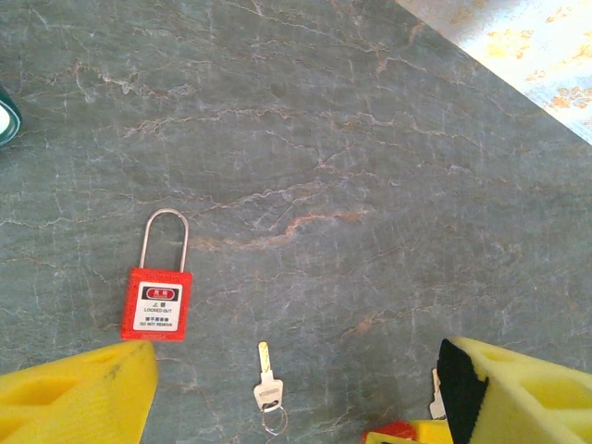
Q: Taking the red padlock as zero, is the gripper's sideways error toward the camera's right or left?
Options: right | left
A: right
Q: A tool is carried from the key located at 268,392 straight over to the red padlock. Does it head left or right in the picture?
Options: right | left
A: left
